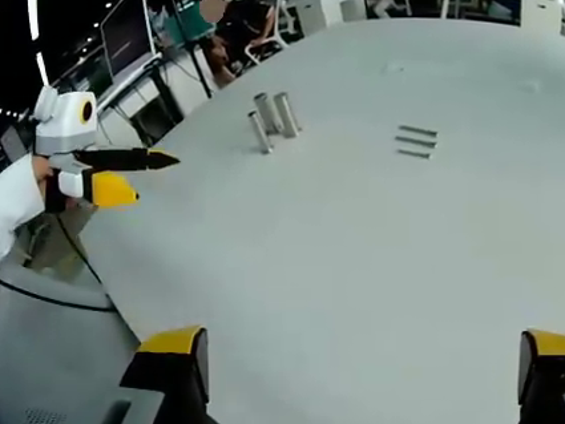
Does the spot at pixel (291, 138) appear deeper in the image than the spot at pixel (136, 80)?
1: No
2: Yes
1
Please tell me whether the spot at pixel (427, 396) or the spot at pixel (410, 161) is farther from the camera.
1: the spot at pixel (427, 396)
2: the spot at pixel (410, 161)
2
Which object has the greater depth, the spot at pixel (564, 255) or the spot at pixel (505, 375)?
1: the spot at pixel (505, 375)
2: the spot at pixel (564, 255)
2
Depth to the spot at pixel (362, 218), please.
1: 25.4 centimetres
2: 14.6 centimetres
1
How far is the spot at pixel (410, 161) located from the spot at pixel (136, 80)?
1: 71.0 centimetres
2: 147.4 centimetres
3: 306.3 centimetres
1
